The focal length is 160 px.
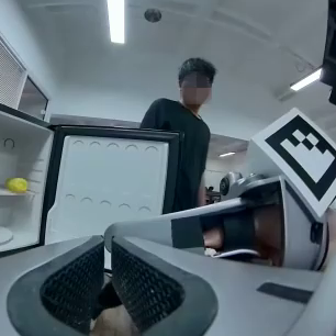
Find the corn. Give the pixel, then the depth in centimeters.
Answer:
(19, 185), 37.0 centimeters

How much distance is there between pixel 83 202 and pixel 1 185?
0.375 meters

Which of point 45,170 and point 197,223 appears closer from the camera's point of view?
point 197,223

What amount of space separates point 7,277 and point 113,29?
7.867ft

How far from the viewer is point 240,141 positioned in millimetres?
3622

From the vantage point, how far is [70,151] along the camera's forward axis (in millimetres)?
465

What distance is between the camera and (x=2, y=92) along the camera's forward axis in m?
1.130

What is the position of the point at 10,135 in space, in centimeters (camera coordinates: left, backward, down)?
(60.6, -44.5, -12.2)

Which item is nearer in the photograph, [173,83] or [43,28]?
[43,28]

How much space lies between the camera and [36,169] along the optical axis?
46.3 centimetres

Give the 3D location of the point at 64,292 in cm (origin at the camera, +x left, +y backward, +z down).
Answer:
(4.4, -6.0, 6.3)

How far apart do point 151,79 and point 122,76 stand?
56.2cm

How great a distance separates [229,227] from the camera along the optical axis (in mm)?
109

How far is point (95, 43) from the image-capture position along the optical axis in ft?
7.992

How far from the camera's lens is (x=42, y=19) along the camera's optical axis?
1.436 metres

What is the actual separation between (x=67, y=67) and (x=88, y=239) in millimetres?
3788

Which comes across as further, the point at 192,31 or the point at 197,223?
the point at 192,31

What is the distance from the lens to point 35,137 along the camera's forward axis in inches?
18.70
